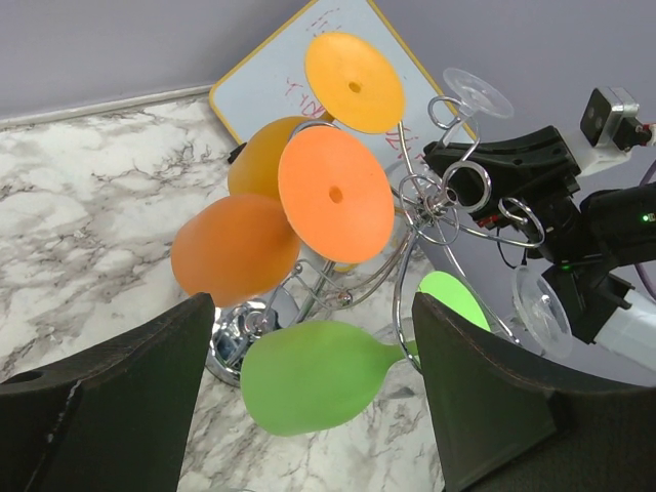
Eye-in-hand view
In the real scene, point x=356, y=140 and point x=218, y=251 are separated by 115 mm, point to point.
In the real scene, point x=138, y=199 and point x=369, y=17 are separated by 409 mm, point to point.
In the real scene, point x=617, y=32 and point x=25, y=201 are separated by 746 mm, point to point.
